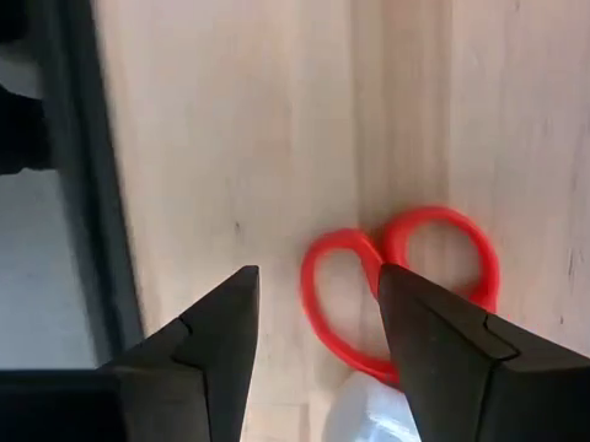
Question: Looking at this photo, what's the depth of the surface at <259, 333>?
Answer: About 12.8 cm.

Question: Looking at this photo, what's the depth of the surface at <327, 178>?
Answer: About 11.4 cm.

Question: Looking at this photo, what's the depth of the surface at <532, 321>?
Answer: About 11.9 cm.

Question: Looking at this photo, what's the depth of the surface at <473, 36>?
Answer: About 10.2 cm.

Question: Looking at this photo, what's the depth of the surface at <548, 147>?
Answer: About 10.7 cm.

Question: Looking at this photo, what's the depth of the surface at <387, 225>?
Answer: About 11.5 cm.

